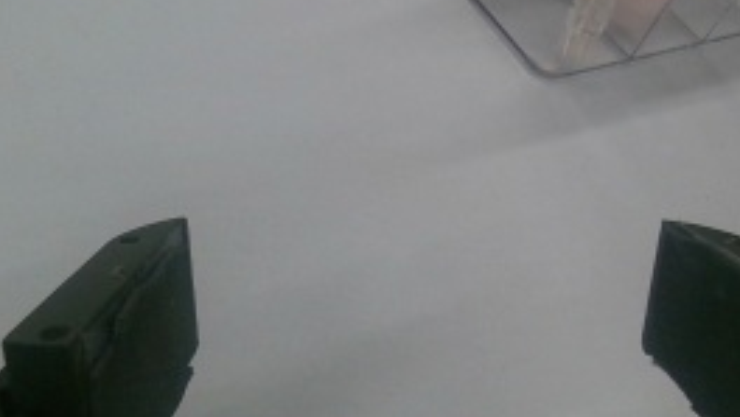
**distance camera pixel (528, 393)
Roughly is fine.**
Somewhere near 15 cm.

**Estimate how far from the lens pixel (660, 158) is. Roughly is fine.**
It's about 21 cm away.

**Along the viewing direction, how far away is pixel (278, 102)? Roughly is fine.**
Somewhere near 19 cm.

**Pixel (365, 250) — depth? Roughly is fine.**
Depth: 16 cm.

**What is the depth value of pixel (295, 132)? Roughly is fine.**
18 cm or so.

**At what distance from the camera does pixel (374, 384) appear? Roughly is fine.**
That's 14 cm.

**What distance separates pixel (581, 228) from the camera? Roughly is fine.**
18 cm from the camera.

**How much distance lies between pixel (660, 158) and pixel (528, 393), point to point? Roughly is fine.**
It comes to 11 cm.

